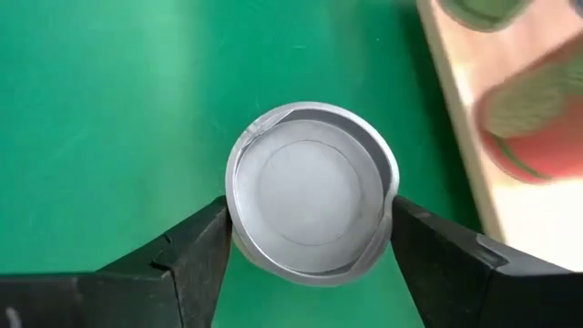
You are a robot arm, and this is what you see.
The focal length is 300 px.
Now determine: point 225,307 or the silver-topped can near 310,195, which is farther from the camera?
point 225,307
